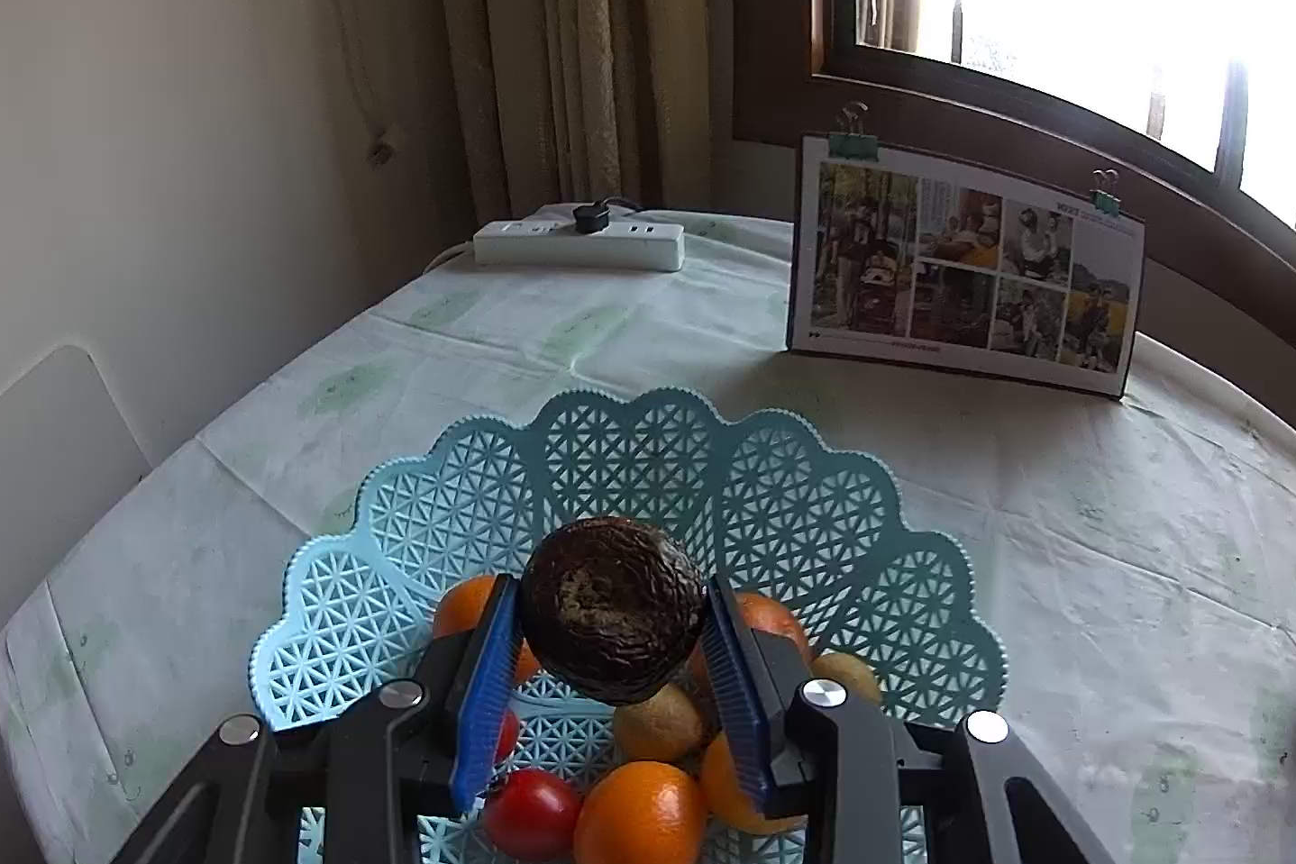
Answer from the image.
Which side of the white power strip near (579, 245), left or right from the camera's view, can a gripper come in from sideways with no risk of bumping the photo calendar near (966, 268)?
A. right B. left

B.

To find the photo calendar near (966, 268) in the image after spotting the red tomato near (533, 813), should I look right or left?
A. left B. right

B.

